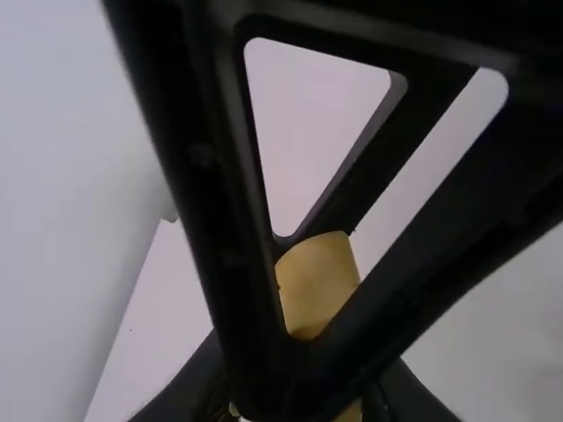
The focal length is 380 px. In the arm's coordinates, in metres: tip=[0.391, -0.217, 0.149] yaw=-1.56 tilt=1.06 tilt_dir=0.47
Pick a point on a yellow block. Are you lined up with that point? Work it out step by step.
Yellow block: pixel (316, 285)
Going straight down, the gripper lands at: (477, 351)
Offset right in the picture ≈ 0.019 m (as if seen from straight overhead; perspective puts the point's pixel left of the landing spot)
Offset up in the picture ≈ 0.006 m
Picture right, in the arm's axes = (cos(yaw), sin(yaw)) = (cos(-1.56), sin(-1.56)) = (0.011, -1.000)
Picture up, in the arm's axes = (-sin(yaw), cos(yaw)) = (1.000, 0.011)
Move = offset right * picture right + offset up * picture up = 0.019 * (0.011, -1.000) + 0.006 * (1.000, 0.011) = (0.006, -0.019) m
Target = tip + move = (0.391, -0.217) + (0.006, -0.019) = (0.397, -0.236) m
Distance to move = sqrt(0.006^2 + (-0.019)^2) = 0.01992 m
Lined up (within 0.02 m)? 0.01992 < 0.02, so yes
